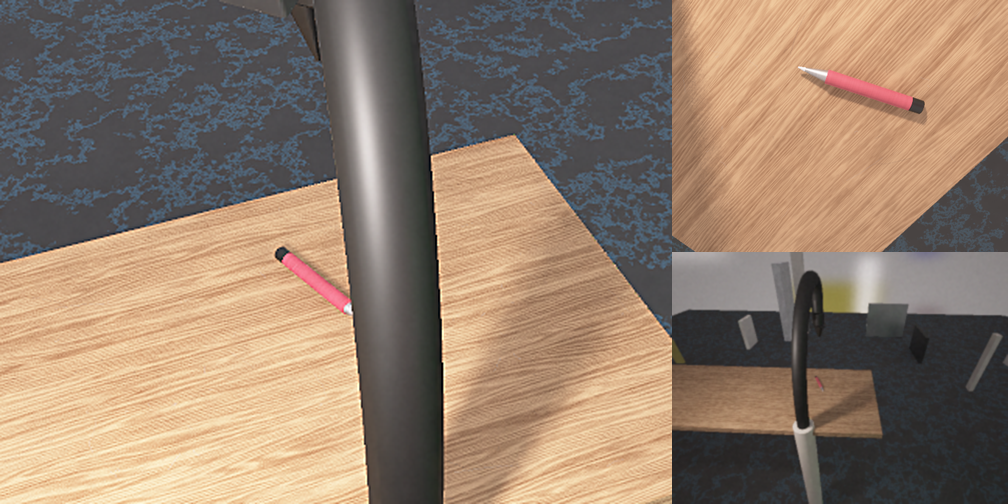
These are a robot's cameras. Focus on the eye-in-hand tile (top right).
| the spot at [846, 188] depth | 43.4 cm |
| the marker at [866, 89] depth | 38.2 cm |
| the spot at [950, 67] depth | 38.9 cm |
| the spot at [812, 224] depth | 45.0 cm |
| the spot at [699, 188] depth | 43.8 cm |
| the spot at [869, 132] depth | 41.3 cm |
